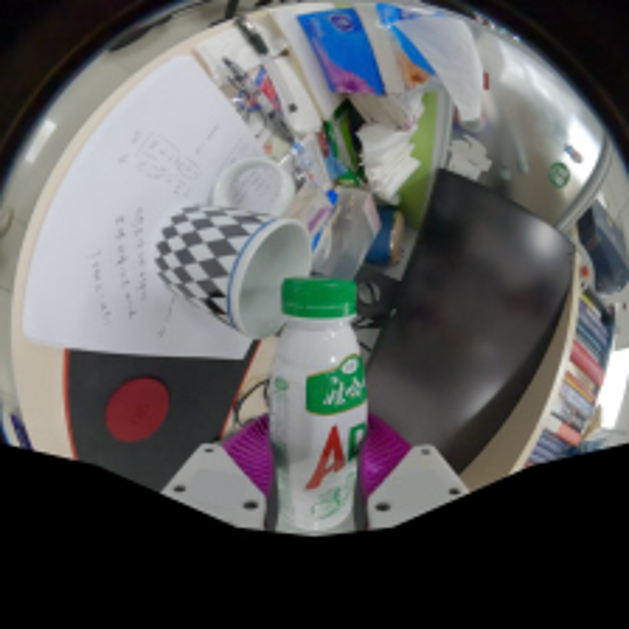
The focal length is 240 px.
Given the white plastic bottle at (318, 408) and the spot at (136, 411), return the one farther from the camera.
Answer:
spot at (136, 411)
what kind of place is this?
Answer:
a cluttered desk
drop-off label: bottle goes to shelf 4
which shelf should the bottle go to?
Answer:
it should go to shelf 4.
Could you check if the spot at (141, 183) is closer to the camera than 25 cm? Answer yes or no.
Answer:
yes
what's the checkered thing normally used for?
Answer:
it's used for drinking things like coffee or tea.
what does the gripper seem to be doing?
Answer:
gripping a white bottle
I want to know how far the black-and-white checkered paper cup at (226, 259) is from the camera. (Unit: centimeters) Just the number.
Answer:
11.4
